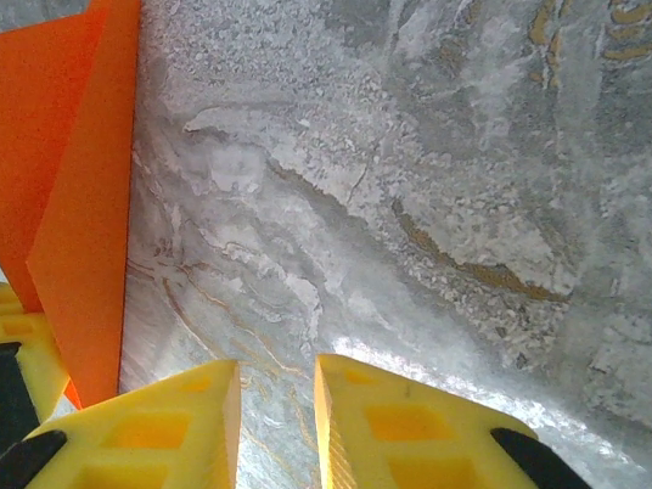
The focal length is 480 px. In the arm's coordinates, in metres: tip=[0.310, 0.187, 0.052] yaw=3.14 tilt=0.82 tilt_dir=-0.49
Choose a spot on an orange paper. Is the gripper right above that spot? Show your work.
Orange paper: at (23, 111)
Spot straight below the gripper: (377, 328)
Gap right in the picture: about -0.115 m
Gap up in the picture: about 0.061 m
Picture right, in the arm's axes = (cos(yaw), sin(yaw)) = (cos(3.14), sin(3.14)) = (-1.000, 0.002)
Picture up, in the arm's axes = (-sin(yaw), cos(yaw)) = (-0.002, -1.000)
Move = gap right * picture right + gap up * picture up = -0.115 * (-1.000, 0.002) + 0.061 * (-0.002, -1.000) = (0.115, -0.061) m
Target = tip + move = (0.310, 0.187) + (0.115, -0.061) = (0.425, 0.126) m
Distance to move = sqrt(0.115^2 + (-0.061)^2) = 0.130 m
Lined up (within 0.02 m)? 0.130 >= 0.02, so no
